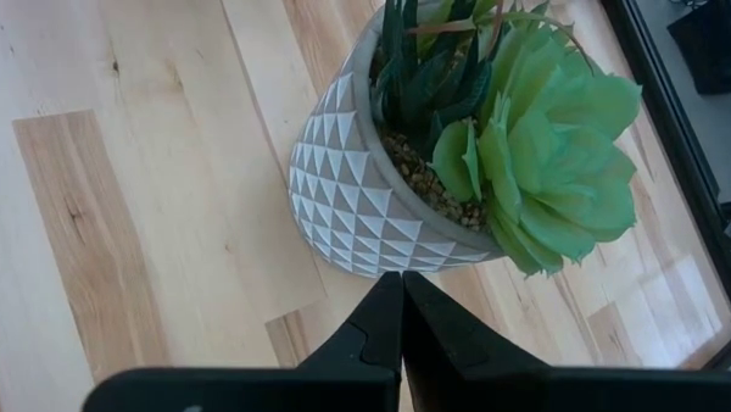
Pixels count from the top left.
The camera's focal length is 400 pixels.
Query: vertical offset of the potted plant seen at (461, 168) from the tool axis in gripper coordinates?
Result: Up: 2.4 centimeters.
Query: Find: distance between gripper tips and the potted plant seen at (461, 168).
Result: 5.4 centimeters.
